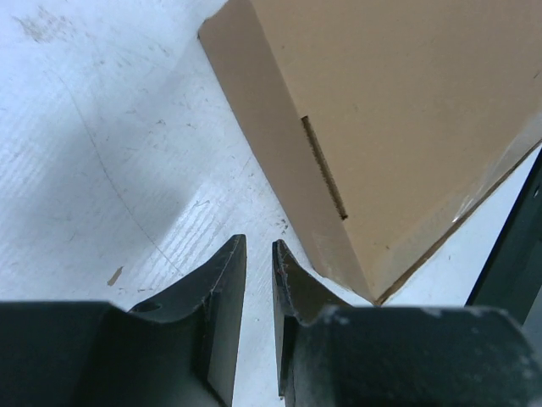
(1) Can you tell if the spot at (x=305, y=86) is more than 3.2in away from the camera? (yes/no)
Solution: Yes.
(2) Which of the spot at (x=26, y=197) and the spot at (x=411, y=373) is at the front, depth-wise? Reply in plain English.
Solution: Of the spot at (x=26, y=197) and the spot at (x=411, y=373), the camera is closer to the spot at (x=411, y=373).
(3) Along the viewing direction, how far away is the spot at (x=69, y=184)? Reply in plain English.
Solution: Looking through the camera, the spot at (x=69, y=184) is about 6.7in away.
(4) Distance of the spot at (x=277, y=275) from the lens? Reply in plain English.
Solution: The camera sees the spot at (x=277, y=275) at a depth of 4.0in.
